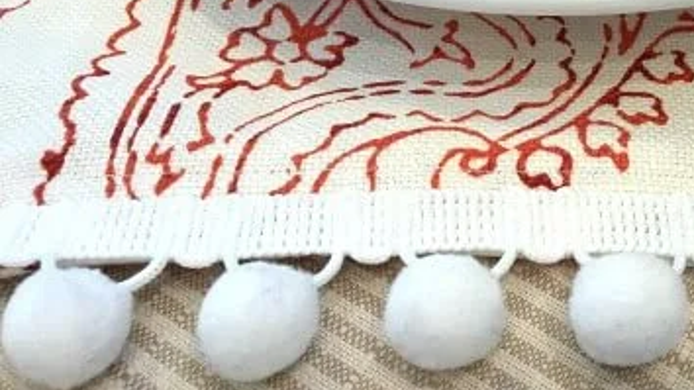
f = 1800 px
- Tell me if the pom pom at column 257, row 320 would slide into a 1.1 centimetres opening without touching the sides. (Y/N)
- N.
